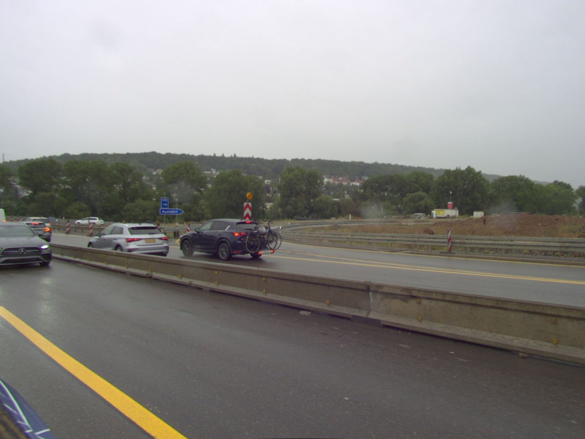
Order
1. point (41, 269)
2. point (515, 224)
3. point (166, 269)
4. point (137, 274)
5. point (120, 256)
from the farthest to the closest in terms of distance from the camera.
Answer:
1. point (515, 224)
2. point (41, 269)
3. point (120, 256)
4. point (137, 274)
5. point (166, 269)

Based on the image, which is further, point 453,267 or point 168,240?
point 168,240

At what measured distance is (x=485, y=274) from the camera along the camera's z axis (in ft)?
33.9

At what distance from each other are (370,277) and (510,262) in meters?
7.60

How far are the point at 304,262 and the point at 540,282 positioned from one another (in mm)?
7650

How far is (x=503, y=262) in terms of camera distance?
14.0m

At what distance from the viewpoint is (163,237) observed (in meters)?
13.1

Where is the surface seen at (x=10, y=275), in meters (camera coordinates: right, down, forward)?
(-8.08, 1.57, 10.70)

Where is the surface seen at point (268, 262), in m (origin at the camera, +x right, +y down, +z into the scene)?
(-0.92, 1.59, 13.97)

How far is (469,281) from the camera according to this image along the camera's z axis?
928 centimetres

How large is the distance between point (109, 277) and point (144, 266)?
1.14 meters

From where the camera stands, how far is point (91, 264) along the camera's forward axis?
1247 cm

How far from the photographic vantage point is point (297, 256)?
16.4 meters

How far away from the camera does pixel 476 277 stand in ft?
32.3

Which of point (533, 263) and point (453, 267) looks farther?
point (533, 263)

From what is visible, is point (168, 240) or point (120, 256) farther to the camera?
point (168, 240)

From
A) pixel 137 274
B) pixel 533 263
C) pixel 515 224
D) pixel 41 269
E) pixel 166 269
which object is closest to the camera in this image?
pixel 166 269

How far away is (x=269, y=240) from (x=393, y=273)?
4.89 m

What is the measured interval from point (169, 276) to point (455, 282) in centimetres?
705

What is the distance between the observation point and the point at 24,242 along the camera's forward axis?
12.9m

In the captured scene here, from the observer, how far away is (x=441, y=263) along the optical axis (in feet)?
43.5

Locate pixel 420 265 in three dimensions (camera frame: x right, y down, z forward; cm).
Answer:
(450, 158, 1268)

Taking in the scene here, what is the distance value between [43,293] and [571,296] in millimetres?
10812
